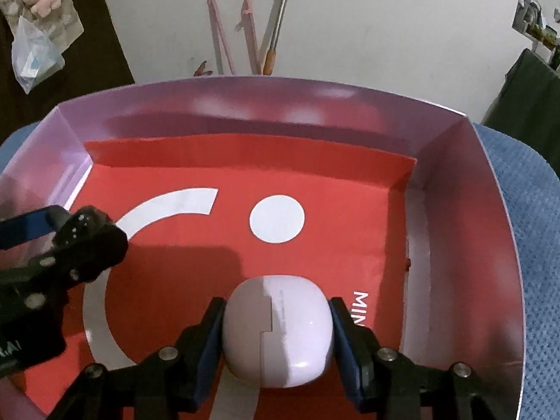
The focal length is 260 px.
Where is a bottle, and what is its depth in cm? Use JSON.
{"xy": [80, 221], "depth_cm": 11.2}
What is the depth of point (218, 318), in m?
0.103
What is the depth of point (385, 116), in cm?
12.2
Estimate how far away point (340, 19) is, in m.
0.711
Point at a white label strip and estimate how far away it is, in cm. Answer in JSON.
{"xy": [232, 407], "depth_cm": 10.4}
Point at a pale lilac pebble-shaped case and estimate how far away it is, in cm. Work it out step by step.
Pixel: (280, 334)
Edge pixels: (221, 331), (333, 331)
Size in pixels = 333 - 221 = 112 px
Real size ≈ 4.4 cm
Depth = focal length · real size / size in pixels = 260 · 4.4 / 112 = 10.2 cm
